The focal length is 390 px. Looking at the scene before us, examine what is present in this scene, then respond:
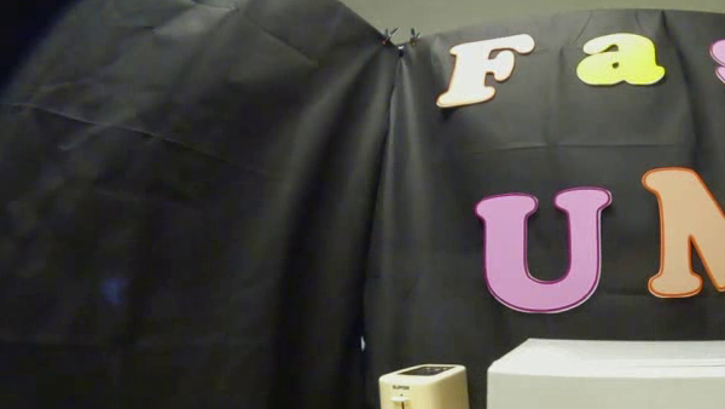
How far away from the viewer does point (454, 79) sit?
42.21 inches

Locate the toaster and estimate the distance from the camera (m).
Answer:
(423, 405), 0.569 m

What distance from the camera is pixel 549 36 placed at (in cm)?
94.6

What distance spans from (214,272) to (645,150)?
0.867 meters

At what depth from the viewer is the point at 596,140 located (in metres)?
0.718

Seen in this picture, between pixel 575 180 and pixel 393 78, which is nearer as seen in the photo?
pixel 575 180

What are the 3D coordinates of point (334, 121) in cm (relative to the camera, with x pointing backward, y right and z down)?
(-97.4, -8.5, -23.7)

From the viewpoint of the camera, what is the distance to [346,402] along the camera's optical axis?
79.8 cm

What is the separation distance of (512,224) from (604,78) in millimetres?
486

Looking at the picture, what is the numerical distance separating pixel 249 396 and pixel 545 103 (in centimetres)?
95.2

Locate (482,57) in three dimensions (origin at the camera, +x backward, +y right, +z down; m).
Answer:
(-1.052, 0.303, -0.511)

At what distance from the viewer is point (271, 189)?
2.566ft

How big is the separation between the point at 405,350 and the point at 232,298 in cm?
44.0

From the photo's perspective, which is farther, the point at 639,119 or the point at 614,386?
the point at 639,119

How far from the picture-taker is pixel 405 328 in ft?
2.832

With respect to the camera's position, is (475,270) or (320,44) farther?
(320,44)

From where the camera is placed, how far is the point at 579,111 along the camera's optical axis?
77.6 cm

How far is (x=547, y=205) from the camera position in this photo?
0.736m
